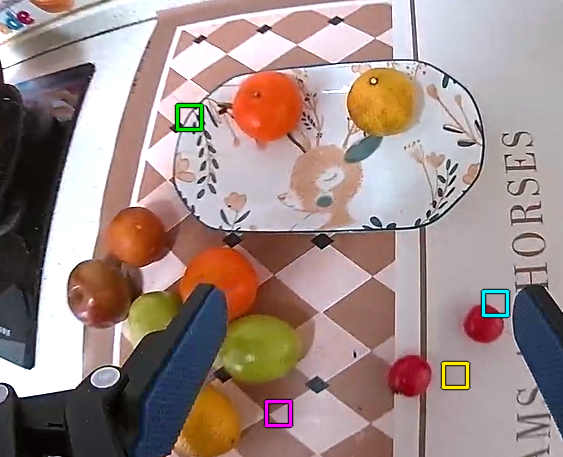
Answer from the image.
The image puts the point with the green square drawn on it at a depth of 0.412 m.
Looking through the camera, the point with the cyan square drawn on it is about 0.306 m away.
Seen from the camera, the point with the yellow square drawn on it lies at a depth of 0.303 m.
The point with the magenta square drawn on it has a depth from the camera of 0.340 m.
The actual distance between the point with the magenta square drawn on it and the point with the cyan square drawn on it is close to 0.201 m.
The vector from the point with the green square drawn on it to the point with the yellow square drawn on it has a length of 0.338 m.
